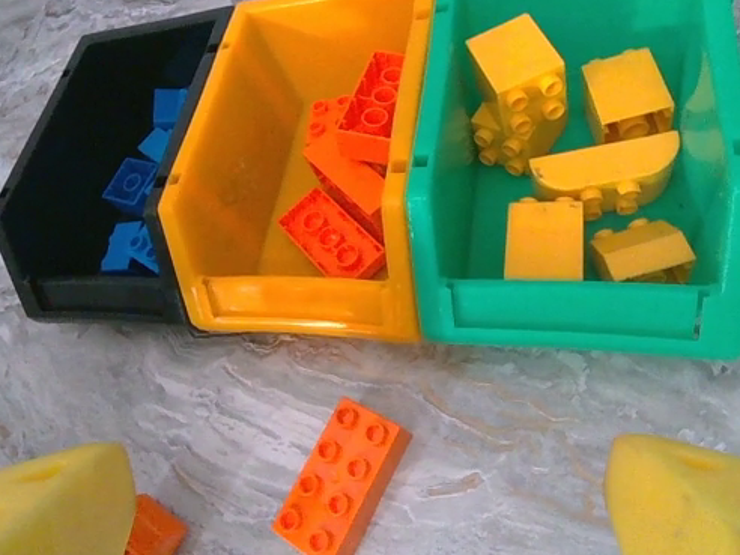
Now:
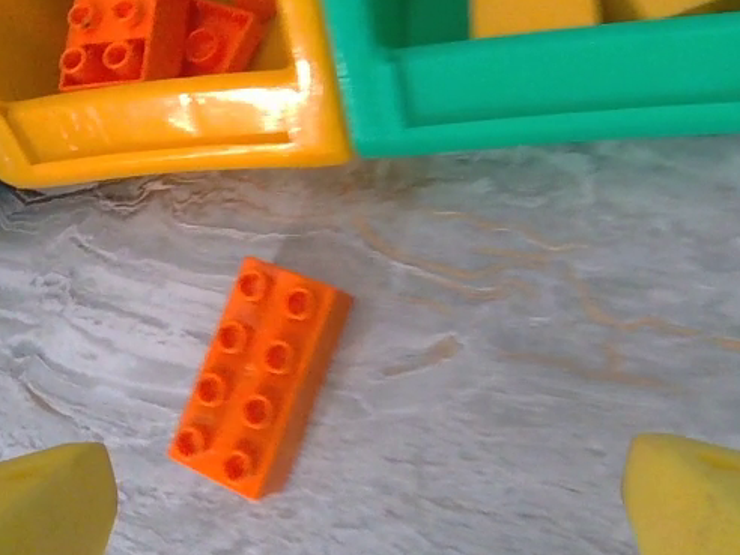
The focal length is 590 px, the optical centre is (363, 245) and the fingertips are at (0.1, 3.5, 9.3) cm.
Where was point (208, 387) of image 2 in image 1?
[306, 482]
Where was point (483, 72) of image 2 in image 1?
[506, 301]
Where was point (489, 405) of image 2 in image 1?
[499, 528]
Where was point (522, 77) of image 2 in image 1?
[530, 306]
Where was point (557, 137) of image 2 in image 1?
[555, 345]
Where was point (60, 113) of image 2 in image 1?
[239, 287]
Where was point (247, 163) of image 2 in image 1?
[351, 334]
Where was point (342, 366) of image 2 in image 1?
[398, 484]
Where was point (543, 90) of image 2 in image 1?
[543, 316]
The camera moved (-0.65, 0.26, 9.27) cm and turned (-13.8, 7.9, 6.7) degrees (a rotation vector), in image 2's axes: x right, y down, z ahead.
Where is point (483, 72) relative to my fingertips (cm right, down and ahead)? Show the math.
Same point in image 1: (506, 301)
Lens distortion: small
Corrected for the turn = (506, 301) rotated by (13.8, -7.9, -6.7) degrees = (420, 146)
Disparity in y = 146 - 72 = 74 px
Pixels from centre = 146 - 245 = -99 px
Depth = (focal length * move down - pixels from centre * move ahead) / disparity = (590 * 0.26 - (-99) * 9.27) / 74 = (153.4 - (-917.73)) / 74 = 1071.13 / 74 = 14.5 cm
Right of the camera = (x - centre x) * depth / focal length = (483 - 363) * 14.5 / 590 = 2.9 cm
Down from the camera = (y - centre y) * depth / focal length = (72 - 245) * 14.5 / 590 = -4.3 cm
From the fingertips = (right, down, depth) - fingertips = (2.9, -4.3, 14.5) - (0.1, 3.5, 9.3) = (2.8, -7.8, 5.2) cm
Between the fingers? no
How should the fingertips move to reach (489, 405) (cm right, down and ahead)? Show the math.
Same point in image 1: (499, 528)
Lens distortion: small
Corrected for the turn = (499, 528) rotated by (13.8, -7.9, -6.7) degrees = (429, 353)
Disparity in x = 429 - 489 = -60 px
Pixels from centre = 429 - 363 = 66 px
Depth = (focal length * move right - pixels from centre * move ahead) / disparity = (590 * (-0.65) - 66 * 9.27) / (-60) = (-383.5 - 611.82) / (-60) = -995.32 / (-60) = 16.6 cm
Right of the camera = (x - centre x) * depth / focal length = (489 - 363) * 16.6 / 590 = 3.5 cm
Down from the camera = (y - centre y) * depth / focal length = (405 - 245) * 16.6 / 590 = 4.5 cm
From the fingertips = (right, down, depth) - fingertips = (3.5, 4.5, 16.6) - (0.1, 3.5, 9.3) = (3.4, 1.0, 7.3) cm
Between the fingers? no
